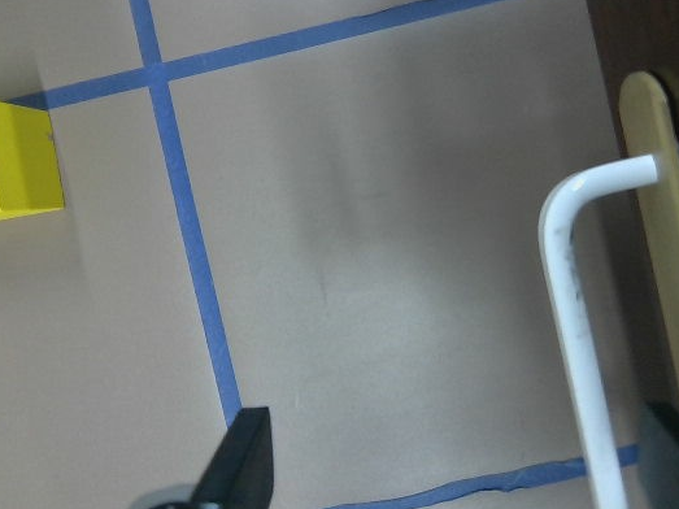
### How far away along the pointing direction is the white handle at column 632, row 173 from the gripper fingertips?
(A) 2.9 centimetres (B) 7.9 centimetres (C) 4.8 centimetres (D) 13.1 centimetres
A

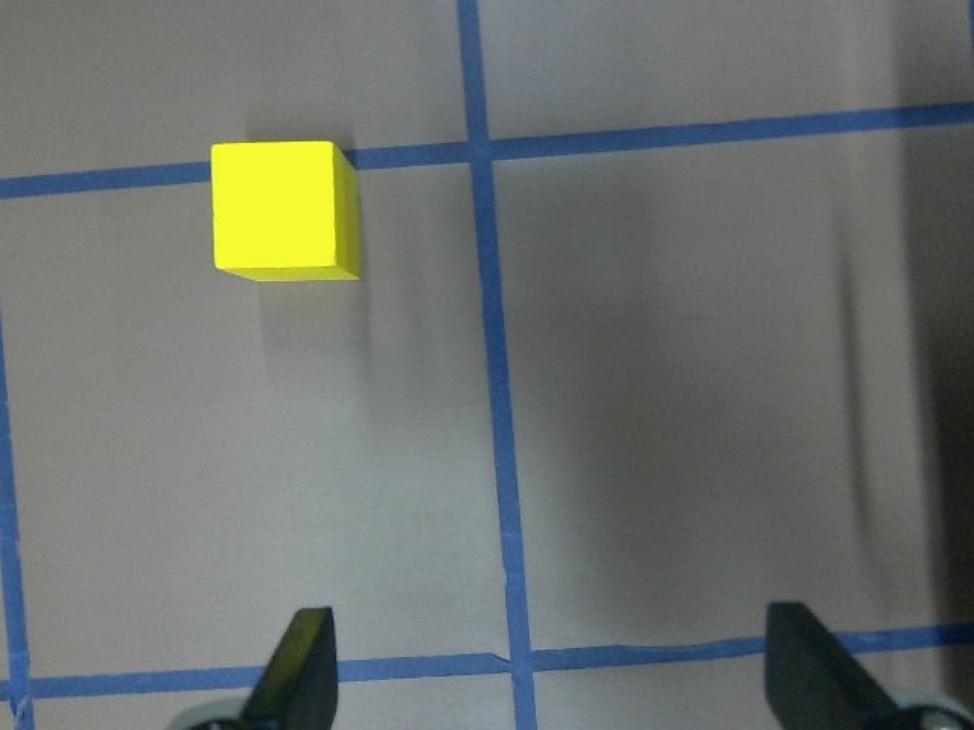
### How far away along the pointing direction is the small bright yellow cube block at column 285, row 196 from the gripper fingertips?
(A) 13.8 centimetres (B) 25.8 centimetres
A

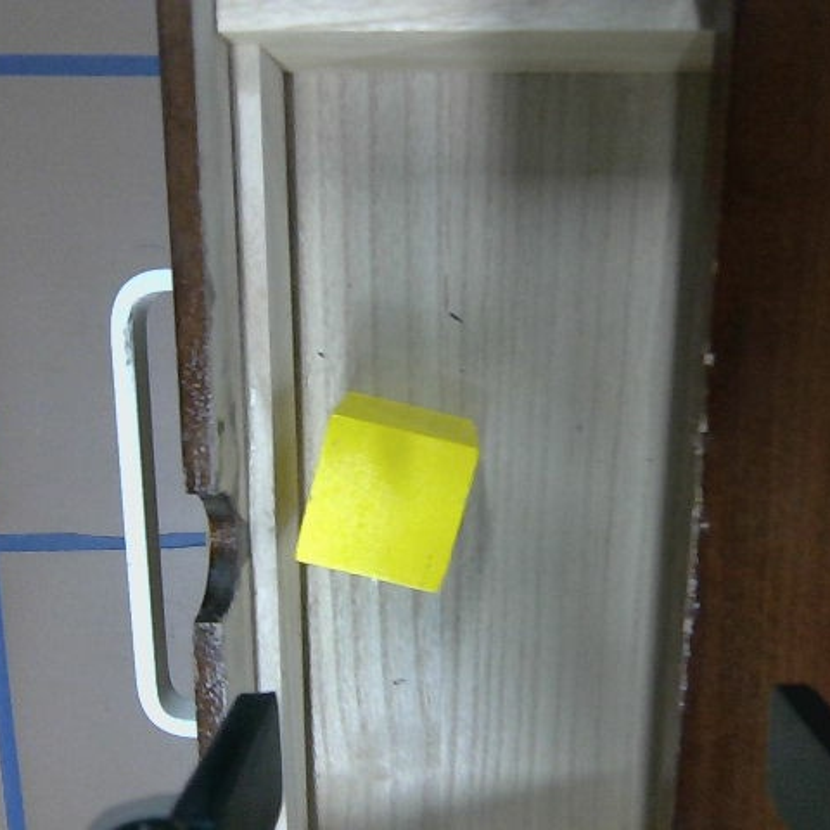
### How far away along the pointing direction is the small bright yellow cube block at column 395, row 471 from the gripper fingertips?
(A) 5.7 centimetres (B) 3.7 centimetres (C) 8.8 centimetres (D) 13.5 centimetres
C

